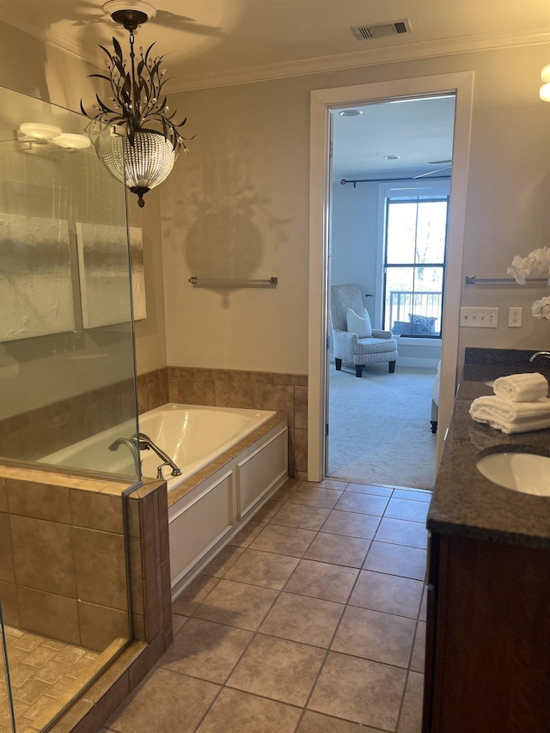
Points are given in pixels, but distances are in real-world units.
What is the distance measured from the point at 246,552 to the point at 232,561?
0.33ft

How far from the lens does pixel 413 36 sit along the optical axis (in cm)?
279

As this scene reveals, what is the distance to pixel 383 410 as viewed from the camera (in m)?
5.44

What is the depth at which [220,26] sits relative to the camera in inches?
104

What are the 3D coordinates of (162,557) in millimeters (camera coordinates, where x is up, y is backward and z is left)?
(-710, -2051, 418)

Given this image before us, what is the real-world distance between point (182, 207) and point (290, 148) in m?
0.82

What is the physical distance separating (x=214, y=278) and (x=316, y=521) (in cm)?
167

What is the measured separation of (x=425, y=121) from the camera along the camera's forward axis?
15.3ft

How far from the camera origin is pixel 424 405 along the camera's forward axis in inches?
222

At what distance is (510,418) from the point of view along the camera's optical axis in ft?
5.90

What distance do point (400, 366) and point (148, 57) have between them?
558cm

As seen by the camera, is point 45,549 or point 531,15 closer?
point 45,549

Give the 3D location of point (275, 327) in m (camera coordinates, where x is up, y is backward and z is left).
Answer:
(0.25, -3.56, 0.00)

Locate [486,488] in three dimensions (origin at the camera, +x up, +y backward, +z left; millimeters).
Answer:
(-297, -1343, -516)

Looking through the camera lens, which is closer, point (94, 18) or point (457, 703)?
point (457, 703)

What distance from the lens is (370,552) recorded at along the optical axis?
2.77 m

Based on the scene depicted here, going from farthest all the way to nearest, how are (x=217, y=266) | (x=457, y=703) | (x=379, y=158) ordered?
(x=379, y=158), (x=217, y=266), (x=457, y=703)

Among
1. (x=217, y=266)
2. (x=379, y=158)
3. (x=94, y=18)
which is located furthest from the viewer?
(x=379, y=158)

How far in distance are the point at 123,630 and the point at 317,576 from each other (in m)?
0.94

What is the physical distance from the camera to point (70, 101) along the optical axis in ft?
9.58

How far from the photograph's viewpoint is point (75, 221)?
2152 millimetres

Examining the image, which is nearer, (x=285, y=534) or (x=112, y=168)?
(x=112, y=168)

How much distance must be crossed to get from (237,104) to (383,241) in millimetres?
4548
